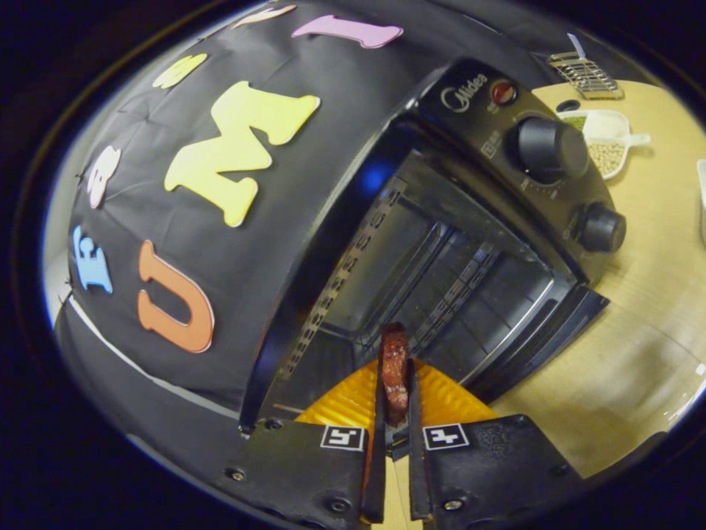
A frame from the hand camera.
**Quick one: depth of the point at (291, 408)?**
0.170 m.

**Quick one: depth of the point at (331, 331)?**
0.334 m.

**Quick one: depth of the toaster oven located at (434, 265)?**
0.281 m.

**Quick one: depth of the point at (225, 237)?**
0.451 m.

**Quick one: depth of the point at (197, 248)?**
0.452 m.

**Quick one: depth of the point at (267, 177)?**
0.426 m.

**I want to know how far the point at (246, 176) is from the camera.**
0.424 m.

